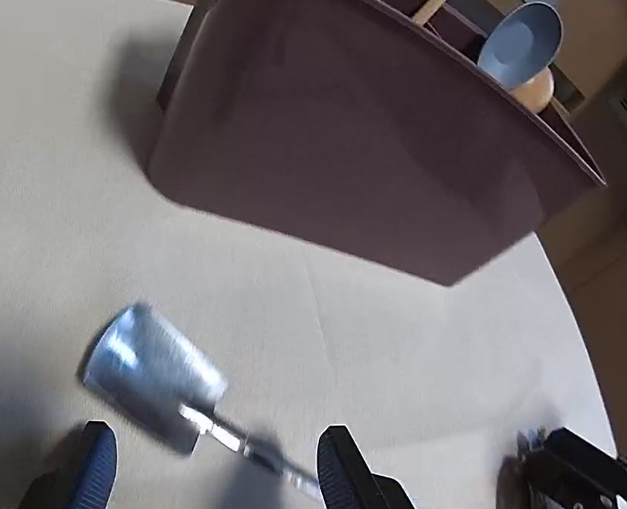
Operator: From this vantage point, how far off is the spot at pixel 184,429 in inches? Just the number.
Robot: 4.9
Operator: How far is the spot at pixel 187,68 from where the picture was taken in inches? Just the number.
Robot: 5.2
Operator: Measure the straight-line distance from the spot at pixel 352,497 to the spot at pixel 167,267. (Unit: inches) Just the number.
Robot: 3.9
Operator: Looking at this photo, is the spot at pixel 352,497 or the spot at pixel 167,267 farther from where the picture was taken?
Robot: spot at pixel 167,267
